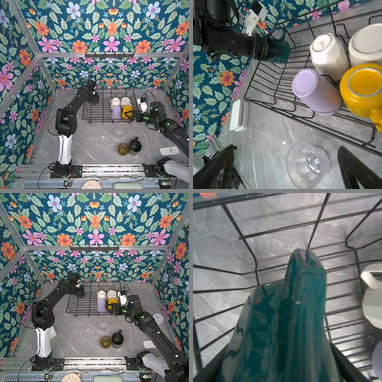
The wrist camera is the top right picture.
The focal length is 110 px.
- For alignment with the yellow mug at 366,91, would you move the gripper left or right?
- Right, as far as I can tell.
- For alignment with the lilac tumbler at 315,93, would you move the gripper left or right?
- Right, as far as I can tell.
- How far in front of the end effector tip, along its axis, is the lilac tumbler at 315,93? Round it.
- Roughly 5 inches ahead of the tips.
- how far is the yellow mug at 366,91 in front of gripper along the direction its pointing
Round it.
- I'd say 4 inches.
